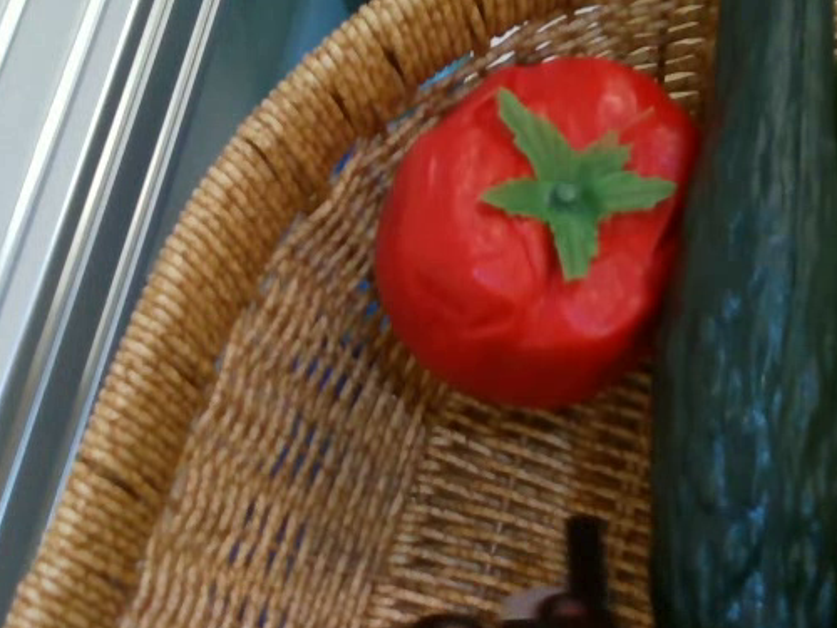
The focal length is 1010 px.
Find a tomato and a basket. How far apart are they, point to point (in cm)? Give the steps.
Tomato: at (529, 223), depth ≈ 19.5 cm
Basket: at (280, 496), depth ≈ 23.8 cm
Offset in the image plane ≈ 8.2 cm
Depth offset = 23.8 - 19.5 = 4.3 cm
Total distance = √(offset in the image plane² + depth offset²) = √(8.2² + 4.3²) = 9.3 cm
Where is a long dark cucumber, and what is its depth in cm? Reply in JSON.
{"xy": [749, 558], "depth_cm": 17.0}
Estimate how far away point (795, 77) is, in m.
0.187
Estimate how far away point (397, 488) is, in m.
0.252
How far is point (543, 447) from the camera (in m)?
0.255
